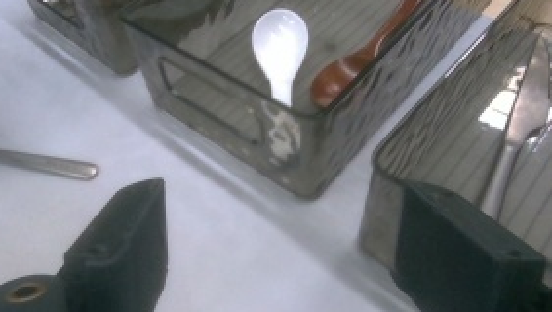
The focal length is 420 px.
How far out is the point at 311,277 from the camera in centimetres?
23.1

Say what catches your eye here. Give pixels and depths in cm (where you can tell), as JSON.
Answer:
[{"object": "brown spoon", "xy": [361, 53]}, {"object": "white spoon", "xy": [279, 41], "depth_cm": 32.6}, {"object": "knife", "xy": [517, 121], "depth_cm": 28.9}]

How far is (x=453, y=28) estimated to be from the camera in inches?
12.41

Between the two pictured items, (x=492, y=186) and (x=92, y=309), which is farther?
(x=492, y=186)

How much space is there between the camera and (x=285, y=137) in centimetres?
22.3

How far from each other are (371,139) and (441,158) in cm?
4.5

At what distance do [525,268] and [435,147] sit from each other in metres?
0.220

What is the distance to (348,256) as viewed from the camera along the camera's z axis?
23.8 centimetres

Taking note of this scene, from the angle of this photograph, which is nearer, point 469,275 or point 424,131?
point 469,275

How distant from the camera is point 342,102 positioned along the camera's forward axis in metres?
0.213

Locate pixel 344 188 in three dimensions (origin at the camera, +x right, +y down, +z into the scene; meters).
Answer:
(0.042, 0.020, 0.266)

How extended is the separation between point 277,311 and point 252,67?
193 millimetres

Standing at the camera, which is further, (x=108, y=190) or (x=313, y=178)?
(x=108, y=190)

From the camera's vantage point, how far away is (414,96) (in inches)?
12.23

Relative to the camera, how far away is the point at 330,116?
209mm

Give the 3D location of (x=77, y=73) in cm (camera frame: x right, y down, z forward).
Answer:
(-16.6, -6.9, 34.6)

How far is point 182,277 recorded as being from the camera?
23.3cm

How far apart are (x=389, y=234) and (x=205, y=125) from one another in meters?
0.136
